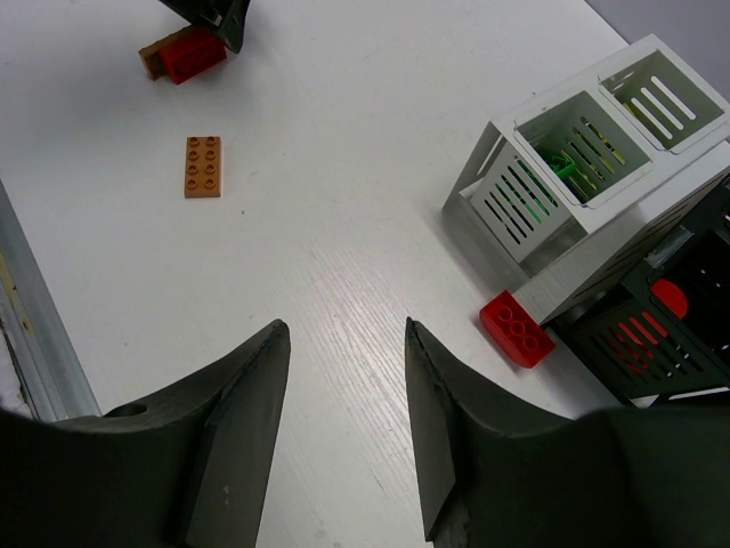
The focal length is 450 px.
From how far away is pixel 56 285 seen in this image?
376mm

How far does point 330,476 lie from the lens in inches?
13.58

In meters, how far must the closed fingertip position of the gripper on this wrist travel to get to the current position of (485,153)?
0.254

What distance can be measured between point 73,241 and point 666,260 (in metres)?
0.469

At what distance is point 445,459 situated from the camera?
0.078 metres

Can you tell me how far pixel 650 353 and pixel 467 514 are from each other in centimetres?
31.5

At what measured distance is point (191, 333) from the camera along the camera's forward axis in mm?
373

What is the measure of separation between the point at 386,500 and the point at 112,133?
42.2 centimetres

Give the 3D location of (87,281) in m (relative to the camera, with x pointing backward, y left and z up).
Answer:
(-0.380, 0.239, -0.001)

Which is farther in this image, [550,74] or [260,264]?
[550,74]

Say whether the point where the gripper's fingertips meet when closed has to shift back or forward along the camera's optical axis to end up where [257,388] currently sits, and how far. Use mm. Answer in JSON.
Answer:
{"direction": "back", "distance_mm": 45}

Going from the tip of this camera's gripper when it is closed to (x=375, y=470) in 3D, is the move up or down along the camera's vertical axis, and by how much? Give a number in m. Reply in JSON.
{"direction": "down", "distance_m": 0.133}

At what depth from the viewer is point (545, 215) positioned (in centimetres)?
33.9

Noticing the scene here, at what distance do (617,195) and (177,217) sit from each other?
14.32 inches

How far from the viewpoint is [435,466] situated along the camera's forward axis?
0.088m

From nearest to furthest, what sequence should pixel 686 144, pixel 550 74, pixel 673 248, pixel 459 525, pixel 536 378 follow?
pixel 459 525 → pixel 673 248 → pixel 686 144 → pixel 536 378 → pixel 550 74

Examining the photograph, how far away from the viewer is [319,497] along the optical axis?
33.9 cm

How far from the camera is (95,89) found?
451 millimetres

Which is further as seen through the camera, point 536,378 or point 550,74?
point 550,74

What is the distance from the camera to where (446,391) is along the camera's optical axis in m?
0.088

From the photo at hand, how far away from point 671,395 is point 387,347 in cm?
22.1

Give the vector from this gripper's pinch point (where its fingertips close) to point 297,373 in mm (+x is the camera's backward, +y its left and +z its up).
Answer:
(-221, 50, -61)

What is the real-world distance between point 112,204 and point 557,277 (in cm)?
42.3

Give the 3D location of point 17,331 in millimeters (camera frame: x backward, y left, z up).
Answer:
(-359, 283, -41)

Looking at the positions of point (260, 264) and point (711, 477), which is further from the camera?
point (260, 264)

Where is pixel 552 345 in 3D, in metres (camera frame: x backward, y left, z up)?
(-0.379, -0.159, -0.055)

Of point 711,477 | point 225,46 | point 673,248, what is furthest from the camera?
point 225,46
